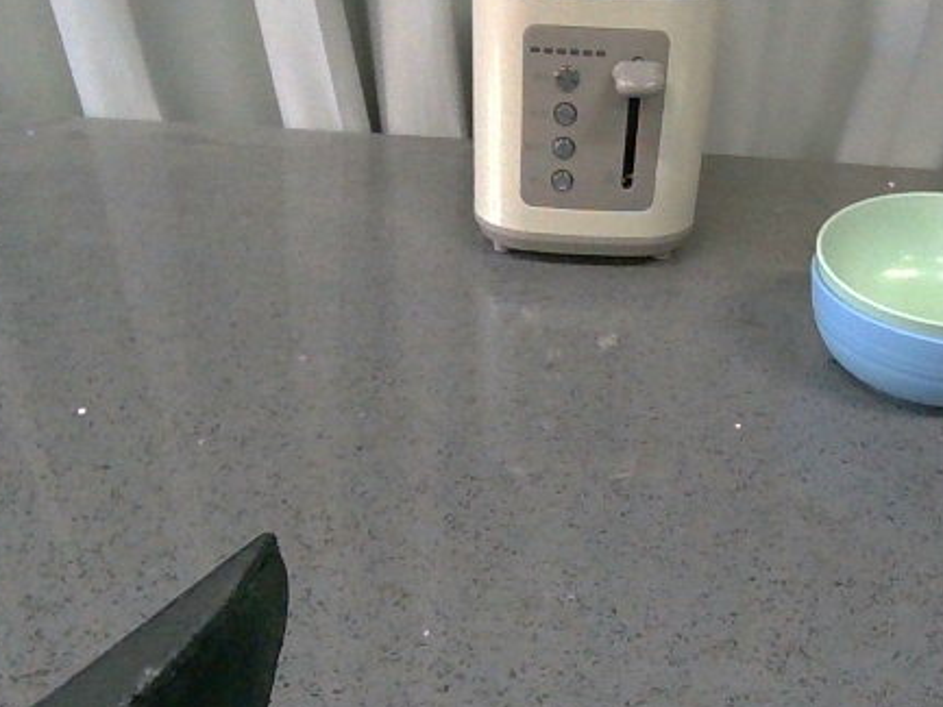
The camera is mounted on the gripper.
[request] tcp to the toaster along the approach axis, how far
[reply] Something like 17.6 inches.
[request] Is my end effector aligned on the toaster inside 1 inch?
[reply] Yes
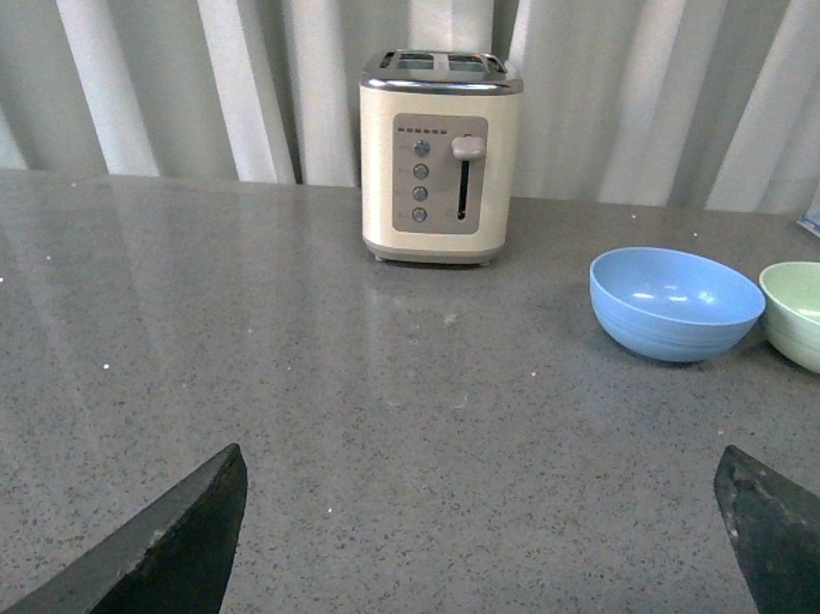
[request] tcp to the toaster along the approach axis, how far
[reply] Something like 17.5 inches.
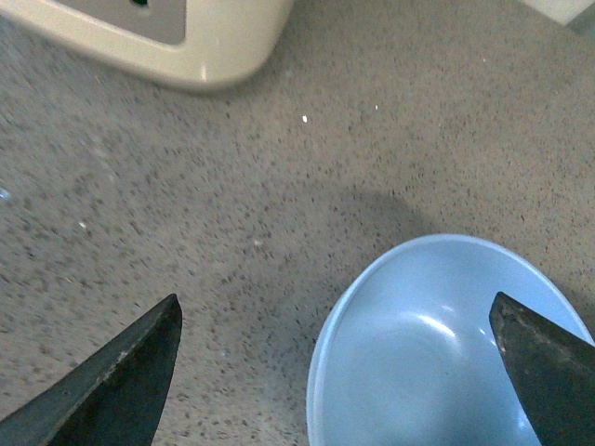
[request] tcp to the blue bowl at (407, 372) along the approach axis, how far
[reply] Something like 1.7 inches.
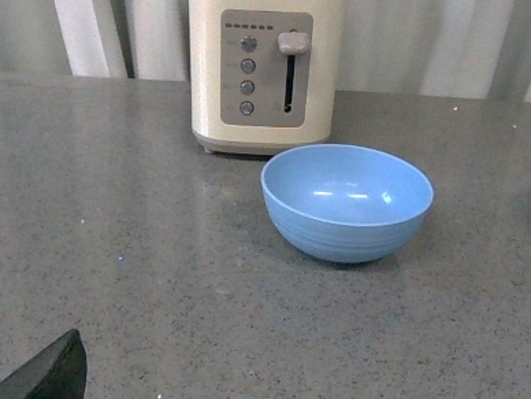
[request] tcp to the blue bowl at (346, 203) along the approach axis, how far
[reply] Something like 14.2 inches.
